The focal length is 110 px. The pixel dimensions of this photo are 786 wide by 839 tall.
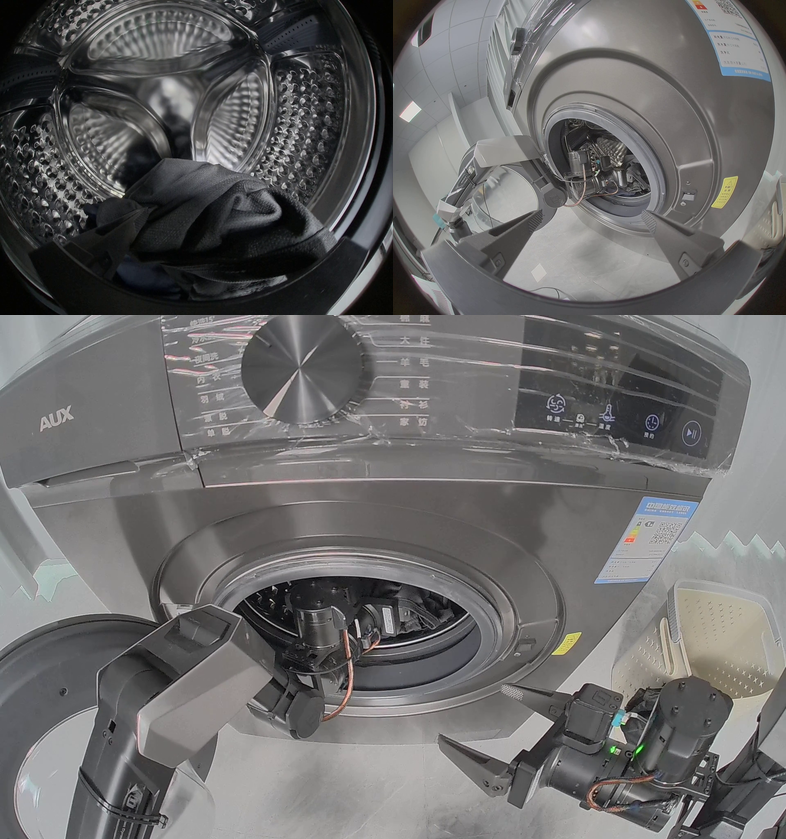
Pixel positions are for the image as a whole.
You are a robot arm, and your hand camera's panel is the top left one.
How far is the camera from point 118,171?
0.665 feet

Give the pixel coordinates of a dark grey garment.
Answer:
(221,205)

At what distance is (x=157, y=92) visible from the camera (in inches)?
5.68

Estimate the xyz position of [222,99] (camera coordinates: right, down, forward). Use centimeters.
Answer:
(4.7, -10.5, 17.6)

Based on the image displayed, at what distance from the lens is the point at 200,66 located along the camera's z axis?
0.456 feet

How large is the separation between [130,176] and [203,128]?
190 mm

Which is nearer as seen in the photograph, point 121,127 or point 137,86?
point 137,86

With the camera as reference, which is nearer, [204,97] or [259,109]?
[204,97]

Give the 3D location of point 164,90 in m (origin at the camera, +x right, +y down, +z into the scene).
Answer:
(-0.051, -0.104, 0.145)

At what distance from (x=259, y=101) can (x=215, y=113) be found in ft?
0.490

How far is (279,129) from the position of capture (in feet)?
0.705

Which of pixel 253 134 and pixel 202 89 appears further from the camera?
pixel 253 134

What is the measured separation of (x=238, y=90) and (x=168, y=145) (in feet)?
0.590

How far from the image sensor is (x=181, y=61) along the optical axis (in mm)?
129

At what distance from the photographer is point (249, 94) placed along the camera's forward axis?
0.215m

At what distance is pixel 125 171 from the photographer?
20.7cm

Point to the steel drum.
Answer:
(311,123)

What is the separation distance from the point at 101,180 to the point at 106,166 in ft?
0.123

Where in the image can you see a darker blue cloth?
[143,274]

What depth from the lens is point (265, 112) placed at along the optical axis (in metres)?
0.236
